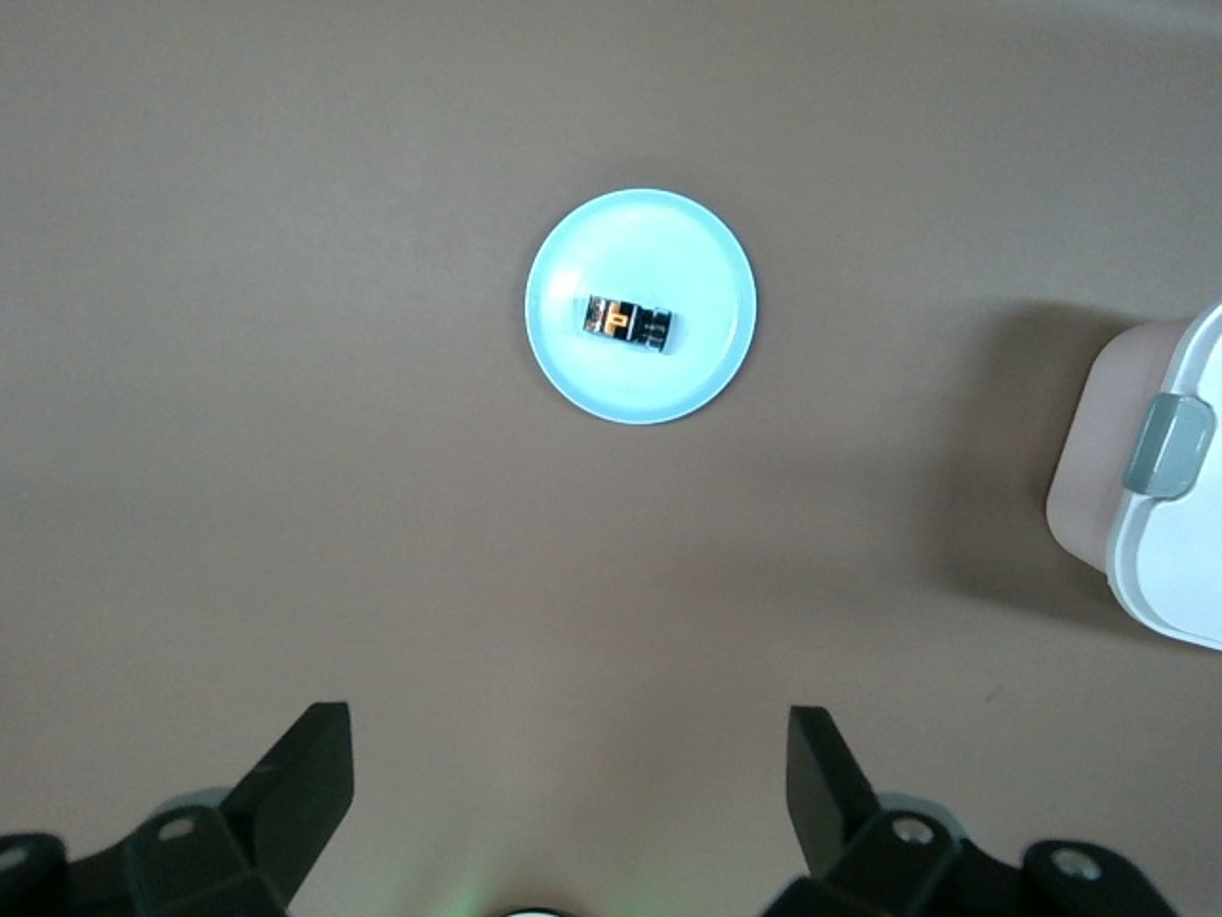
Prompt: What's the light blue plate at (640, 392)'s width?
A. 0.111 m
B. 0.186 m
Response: B

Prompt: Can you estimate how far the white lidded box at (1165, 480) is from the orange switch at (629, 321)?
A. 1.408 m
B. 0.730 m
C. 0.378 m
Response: C

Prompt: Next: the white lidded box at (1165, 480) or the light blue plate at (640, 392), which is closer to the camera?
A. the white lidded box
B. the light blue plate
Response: A

